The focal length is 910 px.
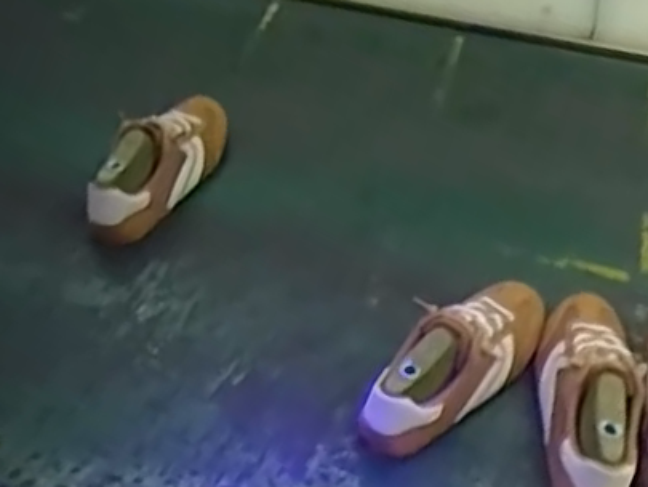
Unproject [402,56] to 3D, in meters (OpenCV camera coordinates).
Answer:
(0.104, -0.247, 1.198)

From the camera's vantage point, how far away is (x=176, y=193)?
993 mm

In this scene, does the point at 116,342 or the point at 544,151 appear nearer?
the point at 116,342

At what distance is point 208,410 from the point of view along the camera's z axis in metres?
0.819

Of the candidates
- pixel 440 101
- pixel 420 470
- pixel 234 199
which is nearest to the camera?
pixel 420 470

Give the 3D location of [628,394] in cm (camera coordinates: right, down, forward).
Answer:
(25.4, 12.7, 75.1)

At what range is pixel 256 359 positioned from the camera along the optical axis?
86.3 cm

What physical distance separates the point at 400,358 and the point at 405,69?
1.696 feet

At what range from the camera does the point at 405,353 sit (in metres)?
0.787

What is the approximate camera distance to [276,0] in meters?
1.312

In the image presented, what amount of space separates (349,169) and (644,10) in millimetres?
532

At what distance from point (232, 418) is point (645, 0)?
0.879 metres

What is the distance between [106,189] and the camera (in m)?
0.904

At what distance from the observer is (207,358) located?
861 mm

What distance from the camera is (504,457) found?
80.0cm

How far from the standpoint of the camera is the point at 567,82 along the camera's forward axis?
1133mm

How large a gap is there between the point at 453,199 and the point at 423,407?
1.137ft

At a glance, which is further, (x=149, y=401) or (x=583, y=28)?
(x=583, y=28)

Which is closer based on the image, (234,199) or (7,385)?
(7,385)

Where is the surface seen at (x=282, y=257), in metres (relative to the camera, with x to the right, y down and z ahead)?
(-0.044, 0.014, 0.952)

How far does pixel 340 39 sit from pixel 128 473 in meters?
0.677

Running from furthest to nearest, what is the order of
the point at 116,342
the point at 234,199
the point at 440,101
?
the point at 440,101 → the point at 234,199 → the point at 116,342

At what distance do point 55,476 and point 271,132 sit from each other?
1.605 ft
